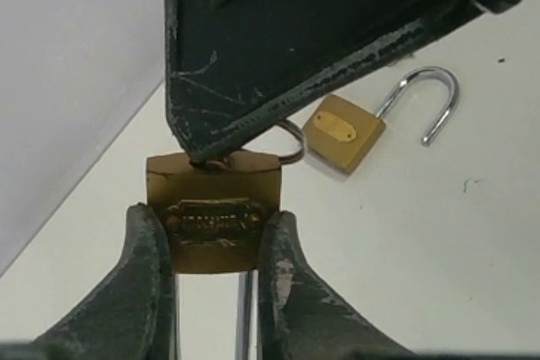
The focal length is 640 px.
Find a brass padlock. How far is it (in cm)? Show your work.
Position in the image: (214, 200)
Opposite edges: (155, 212), (275, 212)
Apparent size = 275 − 155 = 120 px
Actual size ≈ 2.6 cm
Depth = focal length × actual size / apparent size = 640 × 2.6 / 120 = 13.9 cm
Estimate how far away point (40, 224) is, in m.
0.795
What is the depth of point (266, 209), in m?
0.140
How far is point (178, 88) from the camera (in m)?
0.130
